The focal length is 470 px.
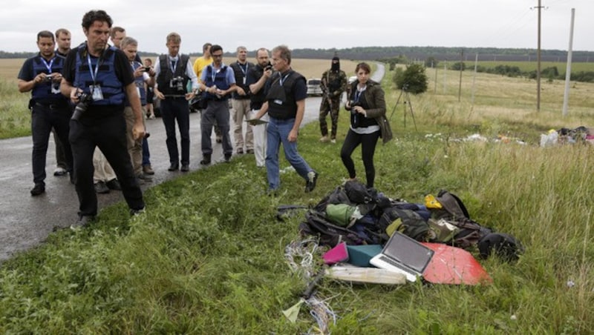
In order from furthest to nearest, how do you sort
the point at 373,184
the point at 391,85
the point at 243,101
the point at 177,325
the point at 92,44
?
the point at 391,85, the point at 243,101, the point at 373,184, the point at 92,44, the point at 177,325

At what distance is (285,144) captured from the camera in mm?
6660

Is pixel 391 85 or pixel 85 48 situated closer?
pixel 85 48

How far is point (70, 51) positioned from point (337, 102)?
7.92 meters

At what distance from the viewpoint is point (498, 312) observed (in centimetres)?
348

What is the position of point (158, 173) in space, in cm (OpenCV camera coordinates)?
(-229, 9, 779)

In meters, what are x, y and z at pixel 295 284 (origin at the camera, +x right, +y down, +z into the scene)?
(-0.01, 0.94, 3.76)

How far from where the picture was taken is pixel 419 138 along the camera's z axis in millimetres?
13188

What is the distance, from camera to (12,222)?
5.23 meters

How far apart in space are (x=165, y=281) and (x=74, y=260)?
65cm

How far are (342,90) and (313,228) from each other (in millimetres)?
7702

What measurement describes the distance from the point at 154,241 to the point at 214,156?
18.0 feet

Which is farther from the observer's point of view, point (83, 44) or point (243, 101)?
point (243, 101)

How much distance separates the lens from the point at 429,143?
36.7 ft

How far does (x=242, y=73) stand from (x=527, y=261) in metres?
6.65

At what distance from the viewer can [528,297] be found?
3.50 m

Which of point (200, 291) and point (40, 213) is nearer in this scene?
point (200, 291)

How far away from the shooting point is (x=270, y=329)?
3.20m

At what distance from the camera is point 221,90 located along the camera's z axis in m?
8.47

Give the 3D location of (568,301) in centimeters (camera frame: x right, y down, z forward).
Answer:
(197, 97, 342)

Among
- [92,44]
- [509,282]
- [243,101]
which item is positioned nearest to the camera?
[509,282]

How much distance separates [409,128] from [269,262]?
14018 millimetres

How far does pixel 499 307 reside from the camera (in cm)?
358
